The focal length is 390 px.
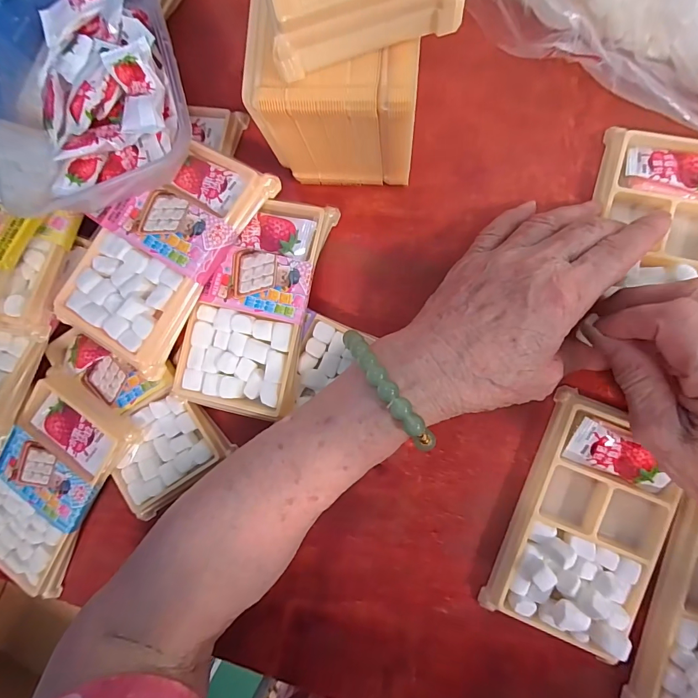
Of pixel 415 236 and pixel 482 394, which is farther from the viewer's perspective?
pixel 415 236

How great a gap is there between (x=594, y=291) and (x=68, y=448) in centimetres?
30.8

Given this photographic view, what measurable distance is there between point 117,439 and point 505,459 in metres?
0.24

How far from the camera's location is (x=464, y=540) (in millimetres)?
242

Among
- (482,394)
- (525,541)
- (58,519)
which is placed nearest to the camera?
(482,394)

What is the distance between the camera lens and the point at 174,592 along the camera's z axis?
196 mm

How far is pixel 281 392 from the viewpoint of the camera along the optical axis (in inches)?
9.06

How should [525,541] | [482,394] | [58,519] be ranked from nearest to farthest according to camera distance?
1. [482,394]
2. [525,541]
3. [58,519]

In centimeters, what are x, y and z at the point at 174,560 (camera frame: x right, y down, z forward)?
(-8.8, 10.7, 20.2)

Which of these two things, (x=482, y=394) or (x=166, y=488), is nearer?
(x=482, y=394)

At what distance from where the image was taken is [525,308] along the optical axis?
0.18 meters

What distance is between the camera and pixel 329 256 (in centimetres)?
25.1

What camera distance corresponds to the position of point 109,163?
229 millimetres

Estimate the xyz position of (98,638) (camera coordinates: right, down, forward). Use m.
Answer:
(-0.120, 0.138, 0.192)

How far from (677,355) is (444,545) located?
162 millimetres

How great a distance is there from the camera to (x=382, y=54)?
0.573 ft

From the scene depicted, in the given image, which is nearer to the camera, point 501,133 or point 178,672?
point 178,672

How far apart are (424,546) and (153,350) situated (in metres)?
0.20

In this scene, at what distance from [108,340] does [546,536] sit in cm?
27.3

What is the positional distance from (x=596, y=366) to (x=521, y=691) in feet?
0.65

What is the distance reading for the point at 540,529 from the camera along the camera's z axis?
22.6 cm

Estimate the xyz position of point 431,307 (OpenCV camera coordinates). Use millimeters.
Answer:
(45, -23, 212)

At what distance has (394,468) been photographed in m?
0.25
